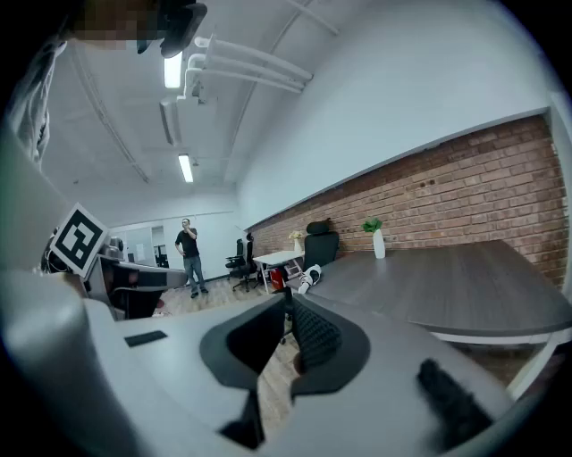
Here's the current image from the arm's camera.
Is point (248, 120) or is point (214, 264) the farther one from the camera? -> point (214, 264)
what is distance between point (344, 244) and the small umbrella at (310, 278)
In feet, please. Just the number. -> 2.7
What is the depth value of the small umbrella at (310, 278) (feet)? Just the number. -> 2.3
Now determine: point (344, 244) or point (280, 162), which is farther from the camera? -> point (280, 162)
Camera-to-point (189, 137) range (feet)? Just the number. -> 5.6
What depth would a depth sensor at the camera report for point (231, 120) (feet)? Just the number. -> 6.6
